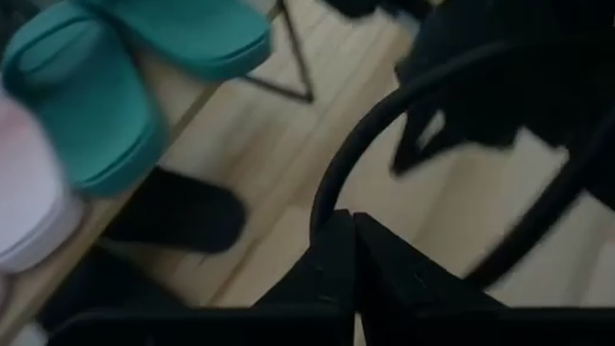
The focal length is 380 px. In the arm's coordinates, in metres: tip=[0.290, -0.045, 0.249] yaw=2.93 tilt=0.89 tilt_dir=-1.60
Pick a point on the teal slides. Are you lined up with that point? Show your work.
Teal slides: at (90, 91)
Spot straight below the gripper: (395, 335)
Gap right in the image ≈ -0.220 m
Gap up in the image ≈ 0.168 m
Image right, in the arm's axes = (cos(yaw), sin(yaw)) = (cos(2.93), sin(2.93)) = (-0.978, 0.210)
Image up, in the arm's axes = (-sin(yaw), cos(yaw)) = (-0.210, -0.978)
Move = gap right * image right + gap up * image up = -0.220 * (-0.978, 0.210) + 0.168 * (-0.210, -0.978) = (0.180, -0.211) m
Goal = tip + move = (0.290, -0.045) + (0.180, -0.211) = (0.470, -0.256) m
Distance to move = sqrt(0.180^2 + (-0.211)^2) = 0.277 m
Lined up (within 0.02 m)? 0.277 >= 0.02, so no
